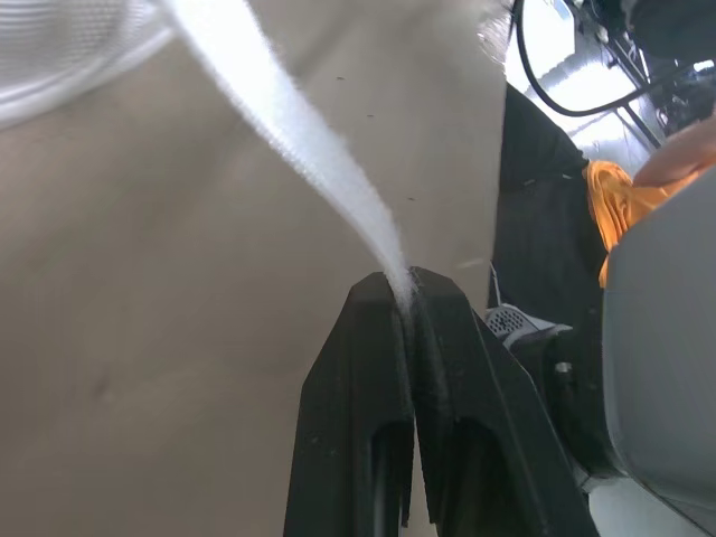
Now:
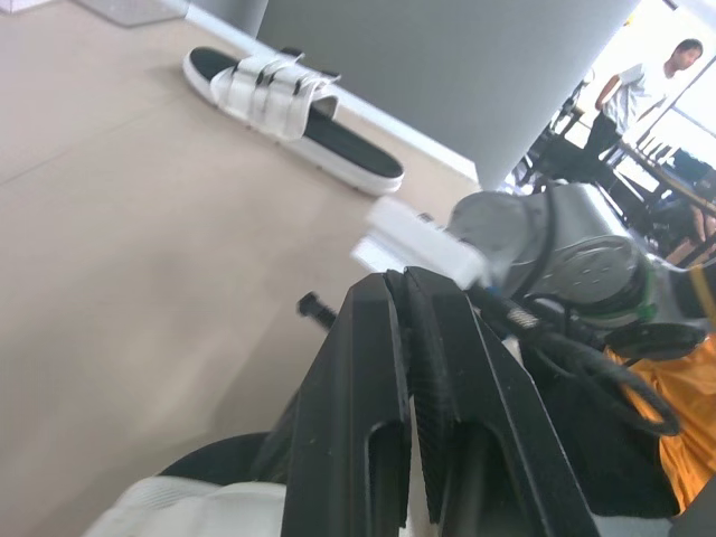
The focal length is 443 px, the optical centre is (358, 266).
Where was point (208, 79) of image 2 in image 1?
out of view
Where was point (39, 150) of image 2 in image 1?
out of view
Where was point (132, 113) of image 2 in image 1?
out of view
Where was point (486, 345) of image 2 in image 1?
on the gripper
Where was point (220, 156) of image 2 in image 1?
out of view
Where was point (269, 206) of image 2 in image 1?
out of view
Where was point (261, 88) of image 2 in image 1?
out of view
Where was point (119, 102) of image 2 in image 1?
out of view
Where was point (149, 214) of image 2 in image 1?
out of view
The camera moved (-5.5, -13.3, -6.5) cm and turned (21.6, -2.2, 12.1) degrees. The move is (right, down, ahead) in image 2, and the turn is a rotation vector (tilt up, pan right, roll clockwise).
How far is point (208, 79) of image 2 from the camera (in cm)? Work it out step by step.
In image 1: out of view, so can't triangulate
Depth ~ 42.7 cm
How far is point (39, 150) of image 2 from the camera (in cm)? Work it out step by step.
In image 1: out of view, so can't triangulate
Depth ~ 27.5 cm
